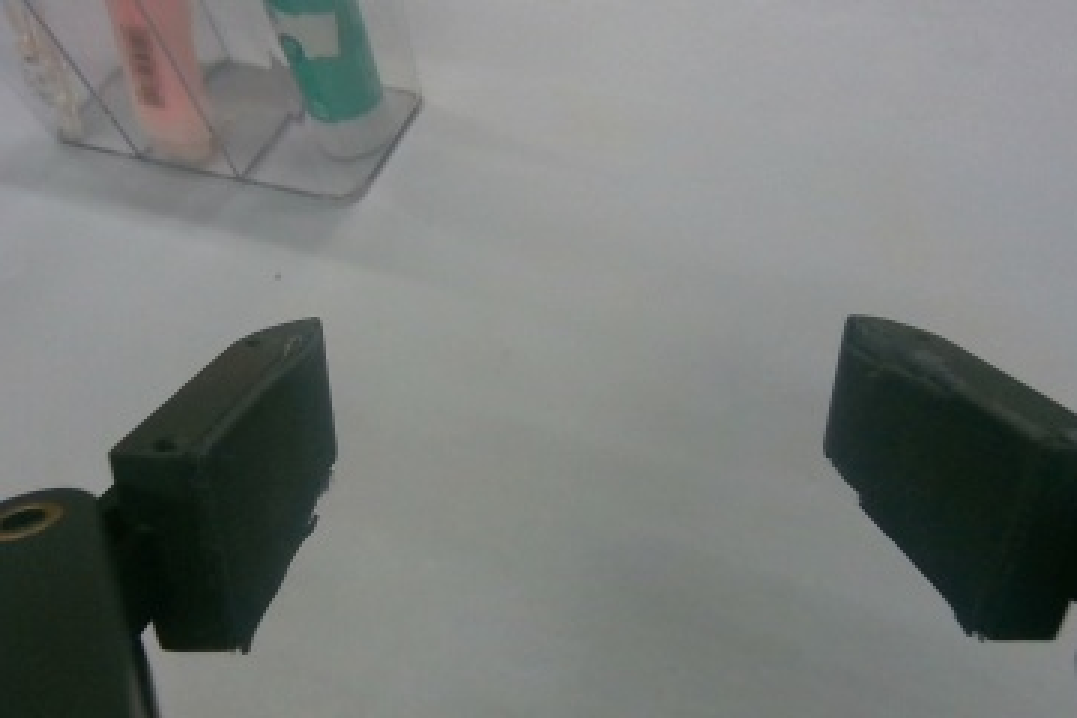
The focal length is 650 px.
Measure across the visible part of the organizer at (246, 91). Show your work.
Physical size ≈ 13.4 cm
Edge pixels: (25, 100), (420, 100)
Size in the image = 420 - 25 = 395 px
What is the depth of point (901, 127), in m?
0.216
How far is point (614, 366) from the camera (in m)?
0.173
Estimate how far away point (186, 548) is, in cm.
6.8
